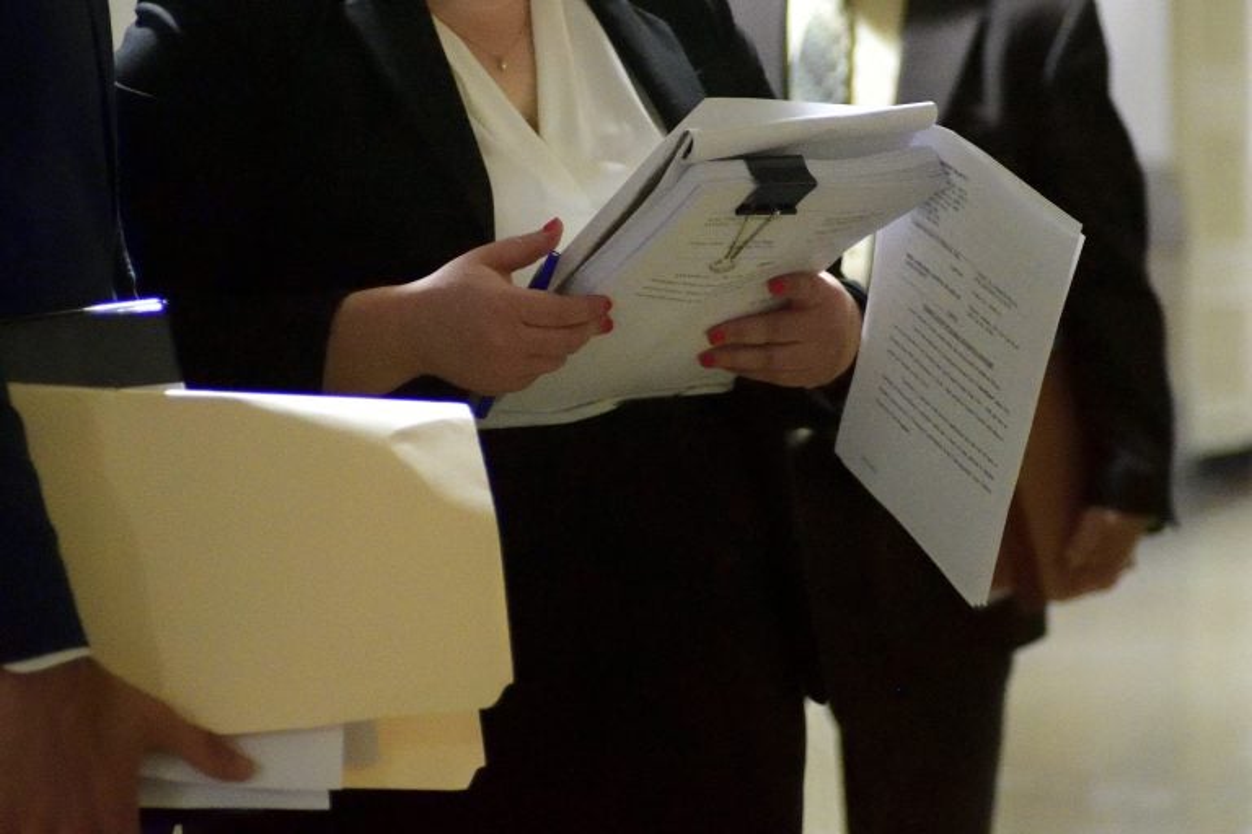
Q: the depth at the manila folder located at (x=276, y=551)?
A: 119 cm.
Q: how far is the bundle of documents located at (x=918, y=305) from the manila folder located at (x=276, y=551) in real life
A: 52 cm.
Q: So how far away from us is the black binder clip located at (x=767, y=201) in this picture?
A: 128 cm.
